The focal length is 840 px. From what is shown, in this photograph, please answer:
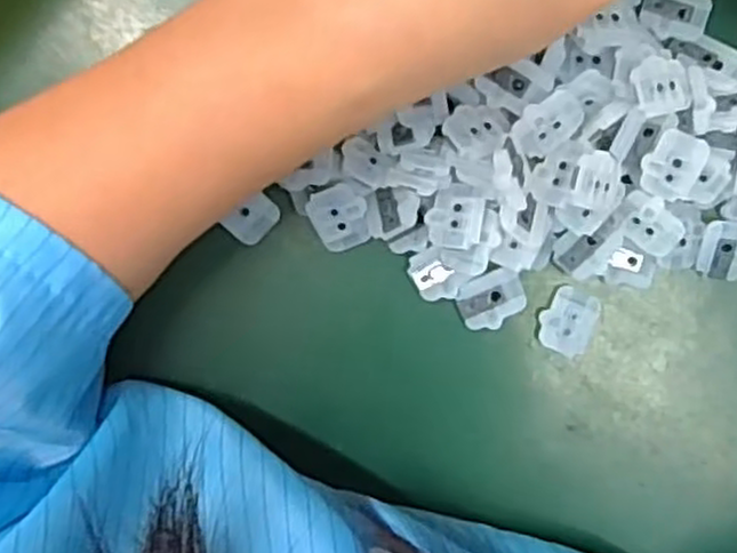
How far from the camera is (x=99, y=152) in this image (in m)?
0.208

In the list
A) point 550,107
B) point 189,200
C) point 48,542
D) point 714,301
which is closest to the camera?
point 48,542

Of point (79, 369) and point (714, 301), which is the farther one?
point (714, 301)

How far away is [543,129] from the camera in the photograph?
24.4 centimetres

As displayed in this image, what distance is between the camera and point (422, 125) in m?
0.250

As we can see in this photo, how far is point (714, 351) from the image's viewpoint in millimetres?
271

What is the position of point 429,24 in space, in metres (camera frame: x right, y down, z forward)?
(0.015, -0.059, 0.191)

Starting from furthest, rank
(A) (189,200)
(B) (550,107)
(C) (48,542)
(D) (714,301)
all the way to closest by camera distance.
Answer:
1. (D) (714,301)
2. (B) (550,107)
3. (A) (189,200)
4. (C) (48,542)

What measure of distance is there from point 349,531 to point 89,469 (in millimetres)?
64

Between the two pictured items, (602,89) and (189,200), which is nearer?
(189,200)

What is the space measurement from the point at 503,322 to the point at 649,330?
0.163 feet

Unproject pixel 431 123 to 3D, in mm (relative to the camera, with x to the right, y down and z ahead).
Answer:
(20, -46, 250)

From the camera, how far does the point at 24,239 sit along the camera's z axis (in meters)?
0.210

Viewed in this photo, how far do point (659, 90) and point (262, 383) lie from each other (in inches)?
6.04

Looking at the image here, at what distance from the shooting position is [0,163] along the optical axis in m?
0.214

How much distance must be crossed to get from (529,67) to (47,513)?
0.560ft

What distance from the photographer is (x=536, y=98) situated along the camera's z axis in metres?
0.244

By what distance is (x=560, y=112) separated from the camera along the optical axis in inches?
9.62

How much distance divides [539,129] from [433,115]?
1.27 inches

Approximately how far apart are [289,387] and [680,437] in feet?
0.431

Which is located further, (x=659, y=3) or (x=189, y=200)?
(x=659, y=3)

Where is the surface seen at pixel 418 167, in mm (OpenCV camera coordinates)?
(16, -34, 254)

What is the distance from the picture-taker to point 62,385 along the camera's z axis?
0.753ft
